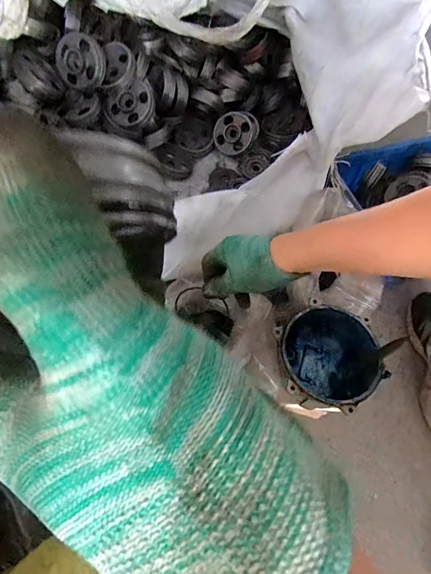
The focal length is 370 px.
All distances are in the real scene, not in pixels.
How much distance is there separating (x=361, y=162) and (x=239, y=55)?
0.36 metres

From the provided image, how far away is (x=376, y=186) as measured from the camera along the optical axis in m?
0.85

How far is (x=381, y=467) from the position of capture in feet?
2.19

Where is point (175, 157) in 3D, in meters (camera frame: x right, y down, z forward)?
(-0.089, -0.286, 0.816)

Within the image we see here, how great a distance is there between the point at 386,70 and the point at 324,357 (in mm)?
489

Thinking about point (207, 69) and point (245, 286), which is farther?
point (207, 69)

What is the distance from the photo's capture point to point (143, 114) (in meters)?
0.70

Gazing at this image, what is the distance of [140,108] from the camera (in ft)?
2.28

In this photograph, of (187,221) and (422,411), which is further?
(422,411)

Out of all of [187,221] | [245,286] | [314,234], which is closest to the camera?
[314,234]

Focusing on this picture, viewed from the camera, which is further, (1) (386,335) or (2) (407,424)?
(1) (386,335)

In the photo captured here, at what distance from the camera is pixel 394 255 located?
0.35 m

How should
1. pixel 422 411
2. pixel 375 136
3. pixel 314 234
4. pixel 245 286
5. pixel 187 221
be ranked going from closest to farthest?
pixel 314 234 < pixel 245 286 < pixel 187 221 < pixel 375 136 < pixel 422 411

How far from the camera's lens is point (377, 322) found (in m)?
0.79

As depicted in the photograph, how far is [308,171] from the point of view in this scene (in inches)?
27.04

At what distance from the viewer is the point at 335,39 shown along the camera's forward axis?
2.329 ft

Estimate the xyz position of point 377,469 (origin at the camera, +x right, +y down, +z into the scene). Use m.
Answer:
(0.292, 0.328, 0.666)

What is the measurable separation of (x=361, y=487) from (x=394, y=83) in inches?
27.18

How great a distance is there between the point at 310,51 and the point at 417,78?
521 mm

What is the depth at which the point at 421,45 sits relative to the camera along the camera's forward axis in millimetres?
939

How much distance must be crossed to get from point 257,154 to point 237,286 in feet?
1.55

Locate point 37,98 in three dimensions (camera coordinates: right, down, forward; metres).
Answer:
(-0.304, -0.321, 0.629)

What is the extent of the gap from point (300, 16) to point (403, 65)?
0.25 meters
